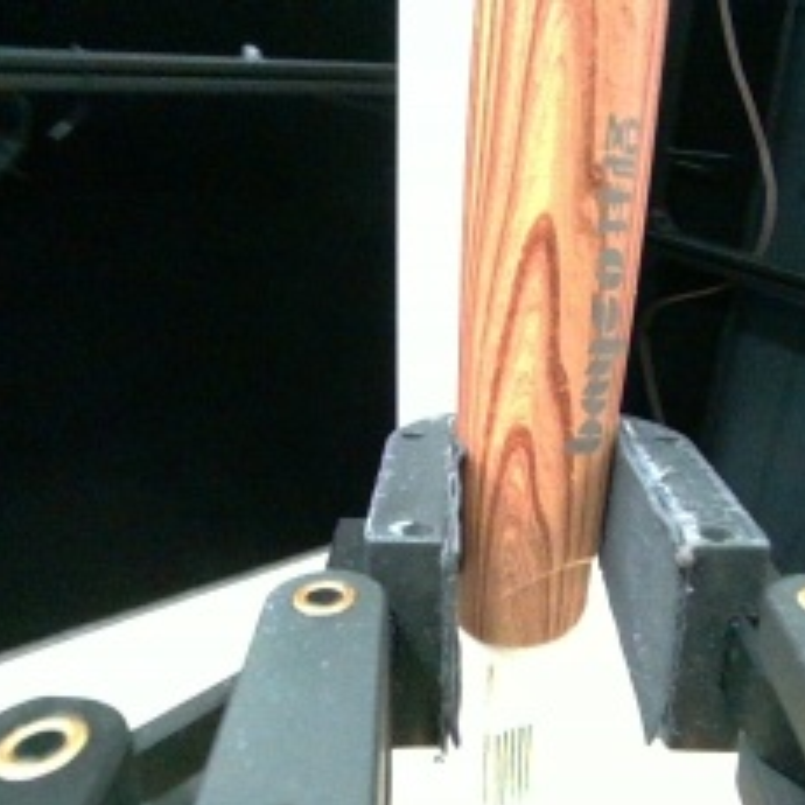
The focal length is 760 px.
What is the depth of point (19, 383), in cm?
98.3
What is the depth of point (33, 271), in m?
0.940
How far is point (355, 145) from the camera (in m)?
1.114
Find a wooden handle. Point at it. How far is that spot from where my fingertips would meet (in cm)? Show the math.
Where the fingertips would meet: pixel (517, 478), depth ~ 11.2 cm
Wooden handle: pixel (565, 82), depth ~ 8.1 cm
Ahead = object depth - fingertip depth = 8.1 - 11.2 = -3.1 cm
Right of the fingertips ~ 0.3 cm
Down from the fingertips ~ -4.5 cm
Straight-line distance = sqrt(ahead**2 + right**2 + down**2) = sqrt((-3.1)**2 + 0.3**2 + (-4.5)**2) = 5.5 cm
